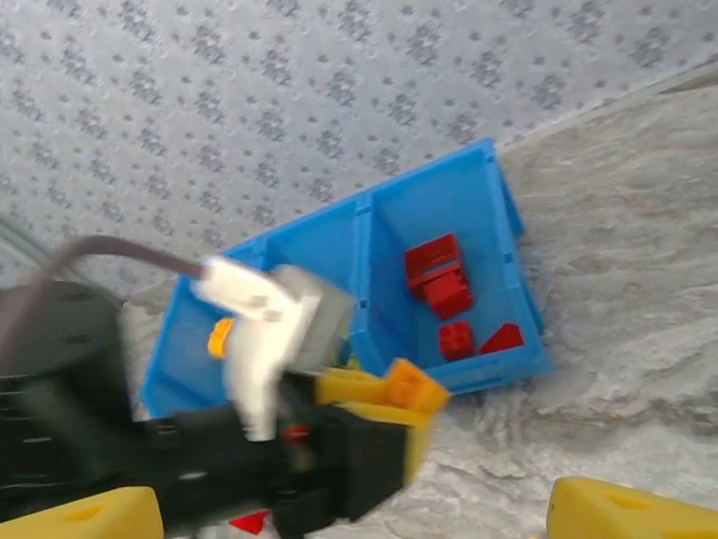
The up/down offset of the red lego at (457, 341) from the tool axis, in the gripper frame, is 6.9 in down.
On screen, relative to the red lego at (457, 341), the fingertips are lower.
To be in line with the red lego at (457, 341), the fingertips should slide 4.4 in right.
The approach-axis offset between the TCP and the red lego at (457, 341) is 15.2 in.
